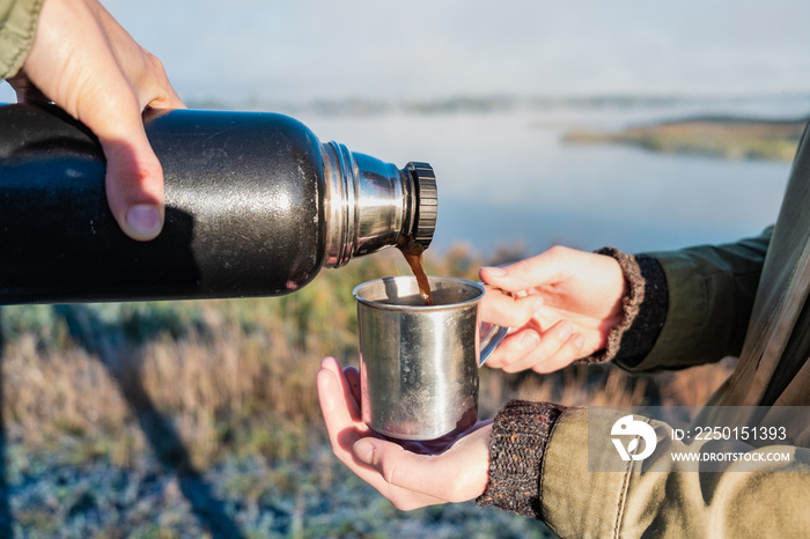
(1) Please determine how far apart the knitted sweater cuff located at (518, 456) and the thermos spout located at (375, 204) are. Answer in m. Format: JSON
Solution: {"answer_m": 0.172}
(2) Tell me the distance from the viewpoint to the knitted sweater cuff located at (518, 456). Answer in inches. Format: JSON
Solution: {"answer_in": 22.6}
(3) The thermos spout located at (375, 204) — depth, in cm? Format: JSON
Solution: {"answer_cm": 60.2}
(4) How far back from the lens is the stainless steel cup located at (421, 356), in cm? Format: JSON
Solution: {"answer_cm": 61.1}
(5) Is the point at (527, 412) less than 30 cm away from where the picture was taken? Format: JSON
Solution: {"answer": false}
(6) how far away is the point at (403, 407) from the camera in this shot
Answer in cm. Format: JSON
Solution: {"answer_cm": 62.5}
